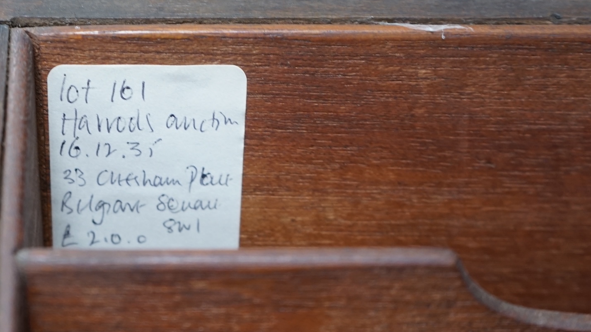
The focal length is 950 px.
width of the handwritten note at <146, 155> ... 0.038 m
